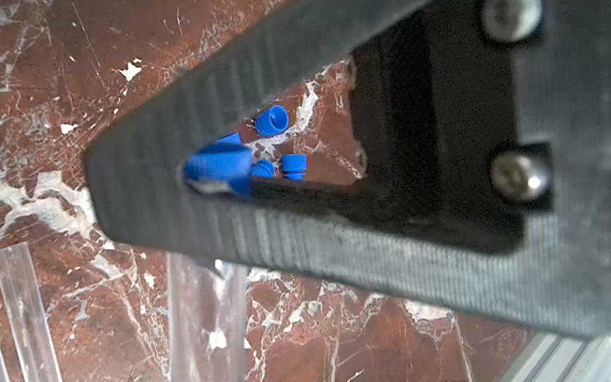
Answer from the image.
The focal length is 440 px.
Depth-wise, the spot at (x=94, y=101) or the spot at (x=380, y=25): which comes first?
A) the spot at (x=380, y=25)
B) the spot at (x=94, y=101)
A
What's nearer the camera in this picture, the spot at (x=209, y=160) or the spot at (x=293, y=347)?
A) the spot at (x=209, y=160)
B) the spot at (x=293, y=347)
A
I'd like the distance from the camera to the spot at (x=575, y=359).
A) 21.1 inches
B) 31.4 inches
A
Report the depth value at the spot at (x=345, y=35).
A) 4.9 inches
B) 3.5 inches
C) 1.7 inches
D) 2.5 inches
D
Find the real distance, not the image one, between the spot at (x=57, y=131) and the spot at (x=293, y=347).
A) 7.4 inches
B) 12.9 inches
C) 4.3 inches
A
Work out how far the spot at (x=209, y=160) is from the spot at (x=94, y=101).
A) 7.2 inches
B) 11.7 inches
A
